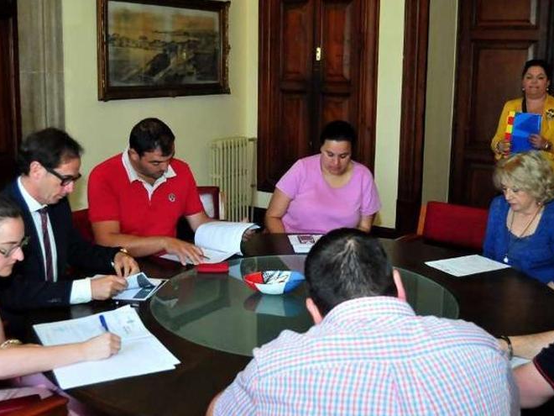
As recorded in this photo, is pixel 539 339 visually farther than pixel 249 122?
No

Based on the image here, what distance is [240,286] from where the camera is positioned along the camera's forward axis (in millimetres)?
2662

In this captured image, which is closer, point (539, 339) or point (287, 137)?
point (539, 339)

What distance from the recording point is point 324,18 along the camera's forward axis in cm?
593

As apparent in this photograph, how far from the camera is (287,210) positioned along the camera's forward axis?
393cm

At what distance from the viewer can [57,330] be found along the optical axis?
2201mm

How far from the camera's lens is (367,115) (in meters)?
5.81

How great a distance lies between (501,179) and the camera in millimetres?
3130

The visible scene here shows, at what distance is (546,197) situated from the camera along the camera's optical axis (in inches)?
122

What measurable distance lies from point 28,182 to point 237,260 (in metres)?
0.82

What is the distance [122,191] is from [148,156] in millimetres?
201

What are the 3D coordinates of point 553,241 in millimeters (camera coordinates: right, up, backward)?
(1083, -131, -3052)

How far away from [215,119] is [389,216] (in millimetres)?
1575

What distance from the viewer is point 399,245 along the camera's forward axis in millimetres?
3233

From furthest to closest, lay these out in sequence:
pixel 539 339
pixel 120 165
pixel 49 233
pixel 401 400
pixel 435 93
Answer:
pixel 435 93, pixel 120 165, pixel 49 233, pixel 539 339, pixel 401 400

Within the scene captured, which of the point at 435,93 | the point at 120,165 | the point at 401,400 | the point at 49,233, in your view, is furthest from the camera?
the point at 435,93

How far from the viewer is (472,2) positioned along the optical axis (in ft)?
18.4

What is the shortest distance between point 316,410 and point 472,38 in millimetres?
4770

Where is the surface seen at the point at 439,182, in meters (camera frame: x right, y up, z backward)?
(1.23, 0.19, -5.92)

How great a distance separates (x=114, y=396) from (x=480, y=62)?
4.53 m

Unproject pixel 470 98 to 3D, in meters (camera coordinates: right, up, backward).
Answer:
(1.43, 0.80, -5.76)

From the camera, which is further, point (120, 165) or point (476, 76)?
point (476, 76)

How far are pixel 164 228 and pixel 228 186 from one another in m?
2.79
